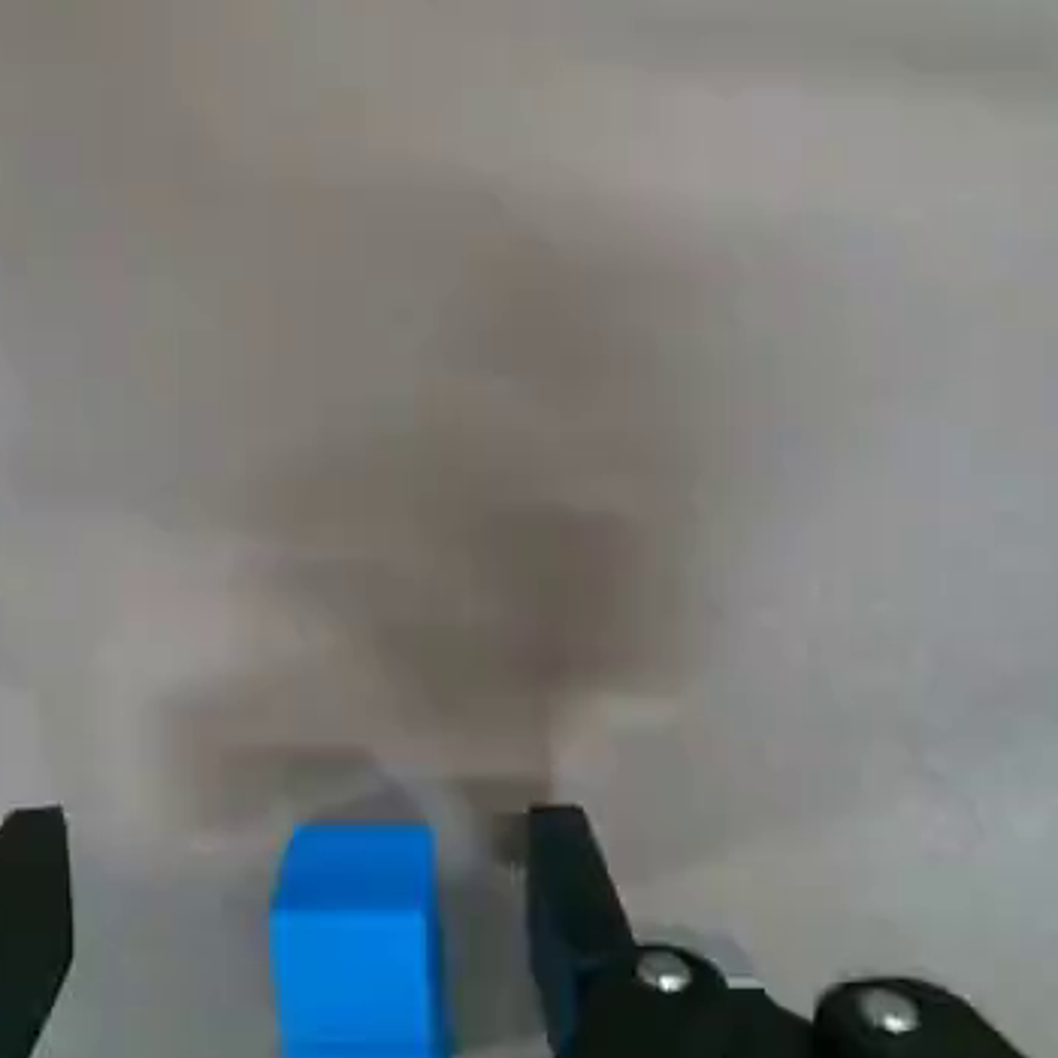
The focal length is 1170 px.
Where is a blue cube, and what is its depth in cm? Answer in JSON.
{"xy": [358, 953], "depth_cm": 13.7}
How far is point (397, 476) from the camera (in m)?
0.148
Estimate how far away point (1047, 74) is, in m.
0.128
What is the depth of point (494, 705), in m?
0.153
